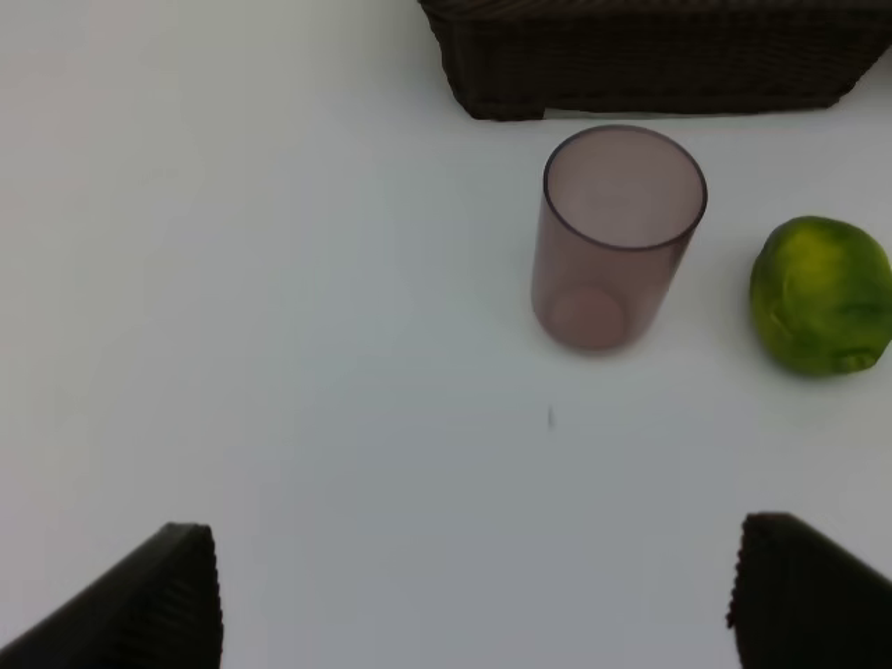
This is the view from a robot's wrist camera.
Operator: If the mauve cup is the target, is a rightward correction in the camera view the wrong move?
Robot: no
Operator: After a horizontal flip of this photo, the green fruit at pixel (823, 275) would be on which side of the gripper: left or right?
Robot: left
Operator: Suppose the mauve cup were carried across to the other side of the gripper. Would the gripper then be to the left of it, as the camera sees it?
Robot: no
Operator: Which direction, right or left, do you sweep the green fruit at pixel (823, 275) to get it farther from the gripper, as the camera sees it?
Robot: right
